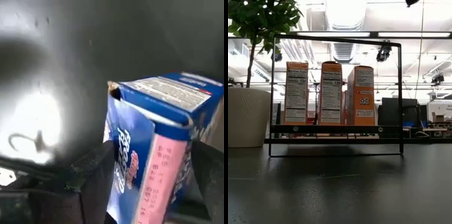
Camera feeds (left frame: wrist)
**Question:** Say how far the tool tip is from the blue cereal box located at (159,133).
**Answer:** 2.8 centimeters.

